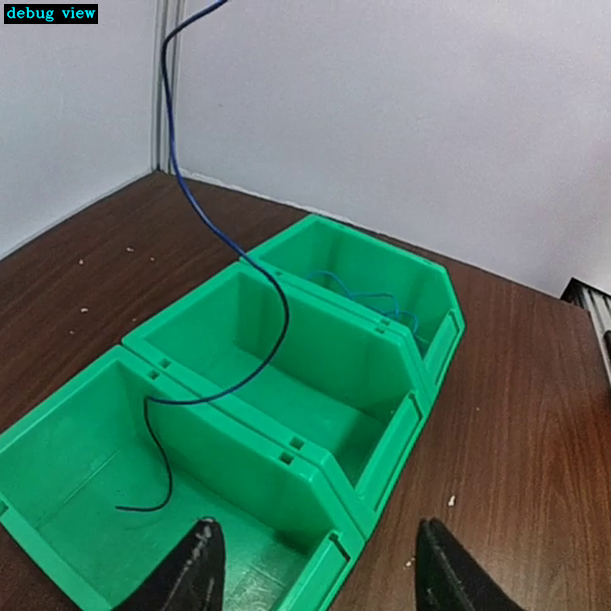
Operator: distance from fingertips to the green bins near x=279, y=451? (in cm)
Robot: 11.2 centimeters.
